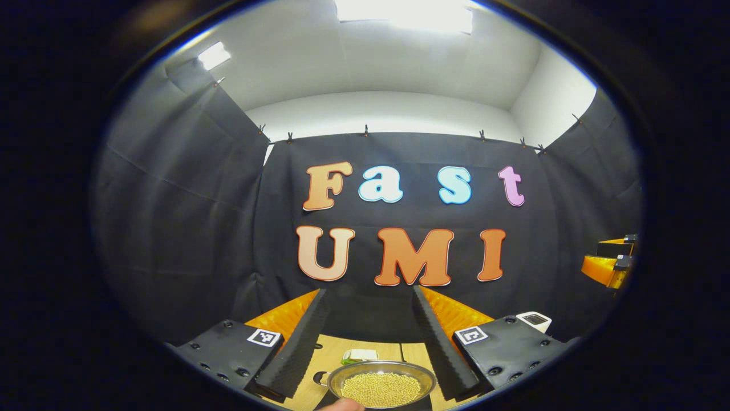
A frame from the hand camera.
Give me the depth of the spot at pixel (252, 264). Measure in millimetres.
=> 822
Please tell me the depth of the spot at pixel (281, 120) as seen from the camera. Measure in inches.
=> 73.7
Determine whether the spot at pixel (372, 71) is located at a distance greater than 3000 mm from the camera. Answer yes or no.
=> no
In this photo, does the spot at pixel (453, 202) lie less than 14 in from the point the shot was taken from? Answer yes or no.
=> no
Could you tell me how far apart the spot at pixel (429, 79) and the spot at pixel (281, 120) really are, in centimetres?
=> 191.6
